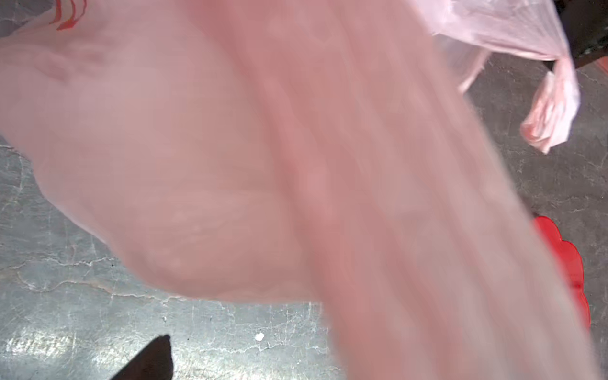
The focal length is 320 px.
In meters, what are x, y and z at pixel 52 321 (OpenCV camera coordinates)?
(-0.202, 0.098, 0.279)

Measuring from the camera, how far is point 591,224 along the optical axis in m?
0.577

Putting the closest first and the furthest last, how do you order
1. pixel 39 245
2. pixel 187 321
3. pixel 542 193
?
pixel 39 245 → pixel 187 321 → pixel 542 193

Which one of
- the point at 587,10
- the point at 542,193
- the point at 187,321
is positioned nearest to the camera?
the point at 587,10

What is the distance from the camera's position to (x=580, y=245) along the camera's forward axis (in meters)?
0.562

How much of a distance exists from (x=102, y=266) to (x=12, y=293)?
0.199ft

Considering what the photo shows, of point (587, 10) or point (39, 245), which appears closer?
point (587, 10)

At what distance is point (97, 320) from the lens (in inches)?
11.43

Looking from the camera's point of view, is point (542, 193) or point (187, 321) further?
point (542, 193)

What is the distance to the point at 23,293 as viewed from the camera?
0.272m

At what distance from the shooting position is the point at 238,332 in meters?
0.335

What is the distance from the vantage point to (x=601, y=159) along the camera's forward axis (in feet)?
1.953

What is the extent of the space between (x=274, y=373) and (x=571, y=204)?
0.569m

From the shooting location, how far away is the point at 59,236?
0.918 ft

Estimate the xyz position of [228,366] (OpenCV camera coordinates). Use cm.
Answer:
(-7.3, 15.9, 33.1)

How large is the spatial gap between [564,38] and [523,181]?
0.395 m

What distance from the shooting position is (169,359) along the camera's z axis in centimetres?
10.0

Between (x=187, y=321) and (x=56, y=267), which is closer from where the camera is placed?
(x=56, y=267)

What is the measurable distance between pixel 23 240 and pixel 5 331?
65mm

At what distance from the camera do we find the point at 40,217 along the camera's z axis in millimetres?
275

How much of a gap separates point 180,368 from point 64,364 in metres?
0.090

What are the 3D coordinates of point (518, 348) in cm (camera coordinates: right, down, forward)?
(12.0, 8.2, 18.0)

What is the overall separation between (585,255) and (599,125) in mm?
239
